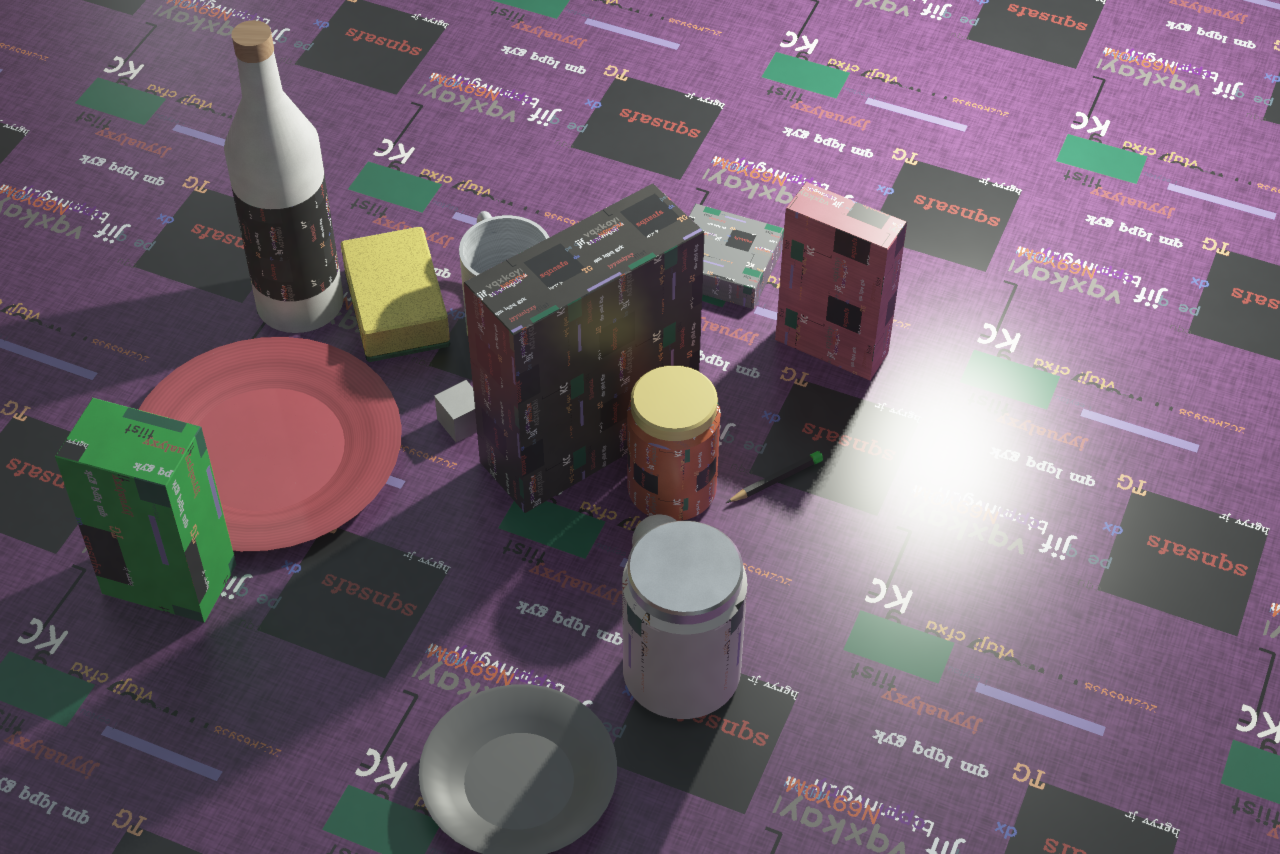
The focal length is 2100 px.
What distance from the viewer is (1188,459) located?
1727 mm

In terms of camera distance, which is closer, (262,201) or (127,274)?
(262,201)

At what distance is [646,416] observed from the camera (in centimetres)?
160.1

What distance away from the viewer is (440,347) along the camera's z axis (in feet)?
5.901

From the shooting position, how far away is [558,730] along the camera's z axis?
61.15 inches

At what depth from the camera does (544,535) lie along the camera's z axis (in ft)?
5.499

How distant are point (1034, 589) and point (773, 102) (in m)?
0.590

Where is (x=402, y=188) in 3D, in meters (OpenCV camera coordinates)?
(-0.217, -0.218, 1.923)

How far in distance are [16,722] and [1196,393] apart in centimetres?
98.8

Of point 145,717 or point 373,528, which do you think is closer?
point 145,717

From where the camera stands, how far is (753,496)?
5.582 feet

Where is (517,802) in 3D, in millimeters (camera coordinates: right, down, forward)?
(-89, 272, 1520)

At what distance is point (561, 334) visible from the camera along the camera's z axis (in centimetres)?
155.9

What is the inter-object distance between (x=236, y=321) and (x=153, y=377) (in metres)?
0.089

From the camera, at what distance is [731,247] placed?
1.840 metres

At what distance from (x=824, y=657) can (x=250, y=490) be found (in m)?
0.482

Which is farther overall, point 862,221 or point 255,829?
point 862,221
